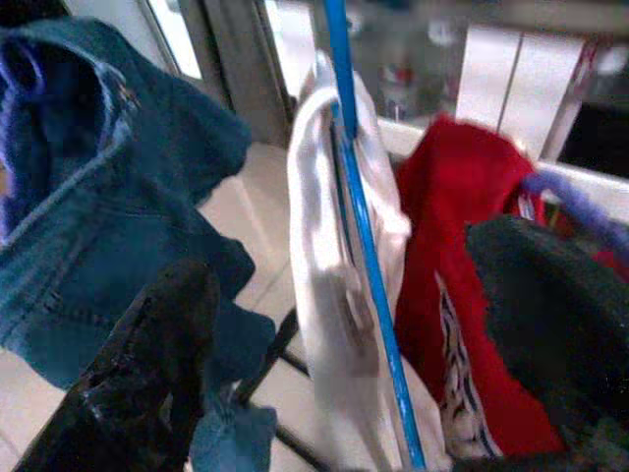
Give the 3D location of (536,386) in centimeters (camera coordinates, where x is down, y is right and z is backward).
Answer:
(3.2, 4.5, -8.1)

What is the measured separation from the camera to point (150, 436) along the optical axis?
0.212ft

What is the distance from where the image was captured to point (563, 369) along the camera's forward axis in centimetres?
7.2

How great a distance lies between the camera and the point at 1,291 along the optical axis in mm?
220

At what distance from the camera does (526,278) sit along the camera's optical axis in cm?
8.0

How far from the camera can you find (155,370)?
0.07 metres

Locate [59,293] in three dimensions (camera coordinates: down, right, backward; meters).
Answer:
(0.038, -0.157, -0.244)

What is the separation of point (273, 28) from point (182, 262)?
2.882 ft

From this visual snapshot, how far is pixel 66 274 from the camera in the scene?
246 mm

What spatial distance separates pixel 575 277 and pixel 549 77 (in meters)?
0.55

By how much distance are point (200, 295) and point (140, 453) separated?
0.03 metres

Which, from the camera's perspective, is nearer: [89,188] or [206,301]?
[206,301]

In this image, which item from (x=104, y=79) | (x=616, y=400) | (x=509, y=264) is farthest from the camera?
(x=104, y=79)

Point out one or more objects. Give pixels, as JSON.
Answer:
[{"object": "blue hanger", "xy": [370, 256]}]

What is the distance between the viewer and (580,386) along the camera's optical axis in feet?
0.22

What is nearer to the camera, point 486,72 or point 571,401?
point 571,401

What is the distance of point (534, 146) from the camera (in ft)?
1.96
